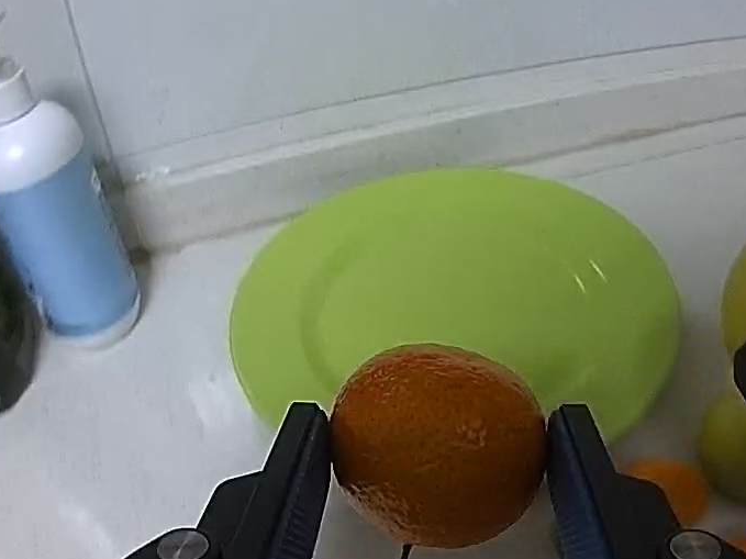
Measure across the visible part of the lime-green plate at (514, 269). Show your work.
Real size ≈ 22.3 cm
Opposite edges: (238, 290), (678, 310)
Size in the image = √((678 - 238)² + (310 - 290)²) = 440 px
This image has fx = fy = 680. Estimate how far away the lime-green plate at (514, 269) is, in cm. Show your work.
Distance from the camera = focal length × real size / size in the image = 680 × 22.3 / 440 = 34.5 cm
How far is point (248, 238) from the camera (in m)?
0.409
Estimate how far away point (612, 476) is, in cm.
9.5
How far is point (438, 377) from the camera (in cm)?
11.4
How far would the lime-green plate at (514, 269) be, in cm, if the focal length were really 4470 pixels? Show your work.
Distance from the camera = focal length × real size / size in the image = 4470 × 22.3 / 440 = 226.5 cm
